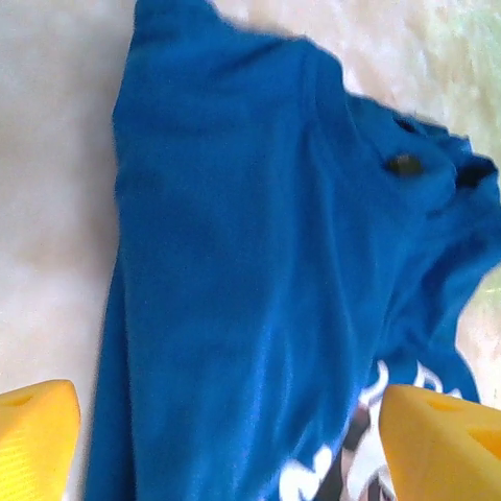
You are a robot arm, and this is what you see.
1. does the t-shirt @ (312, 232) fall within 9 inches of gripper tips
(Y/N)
Y
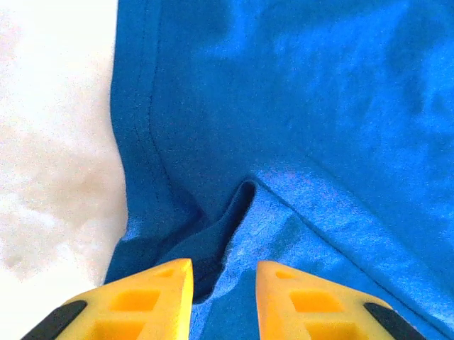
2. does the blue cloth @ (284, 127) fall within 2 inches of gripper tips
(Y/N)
N
